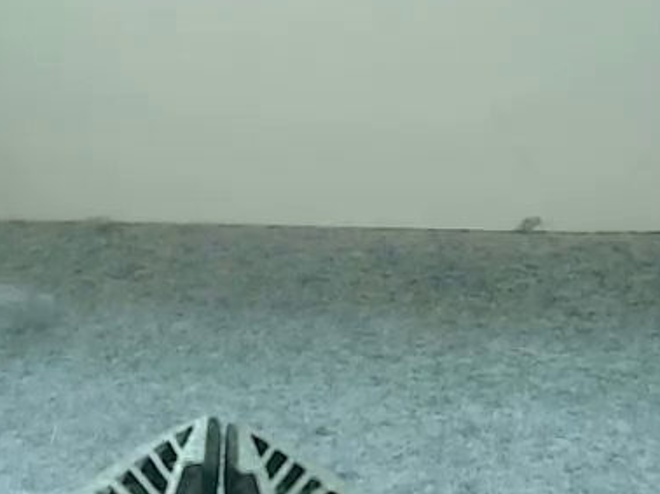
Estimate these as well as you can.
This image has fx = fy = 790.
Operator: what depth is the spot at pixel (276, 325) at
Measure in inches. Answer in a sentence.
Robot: Measured from the camera, the spot at pixel (276, 325) is 15.4 in away.
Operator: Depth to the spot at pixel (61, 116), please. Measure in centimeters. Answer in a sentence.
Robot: The camera is separated from the spot at pixel (61, 116) by 48.8 cm.
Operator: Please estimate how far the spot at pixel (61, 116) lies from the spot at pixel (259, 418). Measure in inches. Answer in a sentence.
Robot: A straight line from the spot at pixel (61, 116) to the spot at pixel (259, 418) would be 10.3 in long.
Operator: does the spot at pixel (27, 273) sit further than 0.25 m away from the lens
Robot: Yes
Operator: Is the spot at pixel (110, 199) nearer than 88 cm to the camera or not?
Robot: Yes
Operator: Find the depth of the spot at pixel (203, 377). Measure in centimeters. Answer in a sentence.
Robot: The estimated depth of the spot at pixel (203, 377) from the camera is 35.7 cm.
